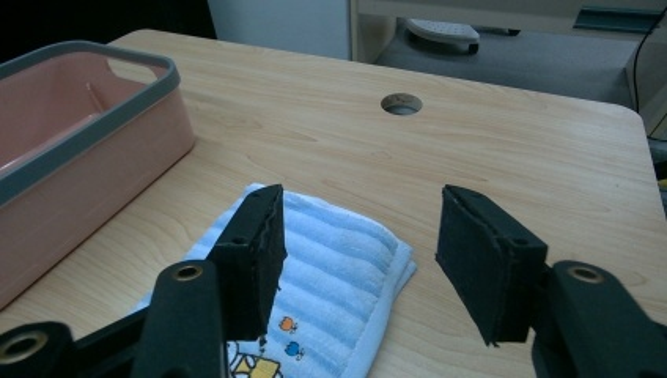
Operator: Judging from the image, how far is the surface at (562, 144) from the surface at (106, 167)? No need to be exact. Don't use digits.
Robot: seventeen inches
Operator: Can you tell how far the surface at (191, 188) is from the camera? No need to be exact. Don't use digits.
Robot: thirteen inches
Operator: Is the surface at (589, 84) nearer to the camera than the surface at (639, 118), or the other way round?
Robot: the surface at (639, 118)
